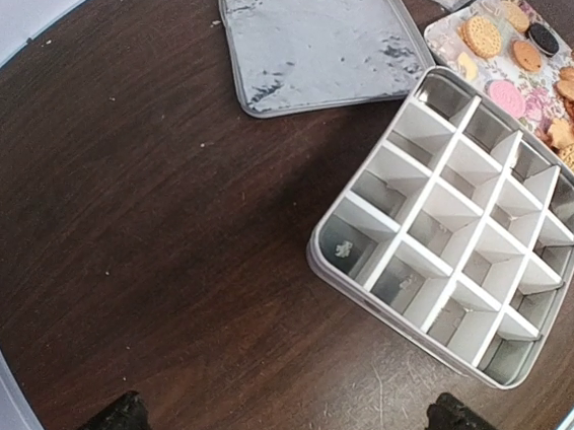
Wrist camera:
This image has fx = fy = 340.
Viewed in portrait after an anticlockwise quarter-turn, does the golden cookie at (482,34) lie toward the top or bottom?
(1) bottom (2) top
2
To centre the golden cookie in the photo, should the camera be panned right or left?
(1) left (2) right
2
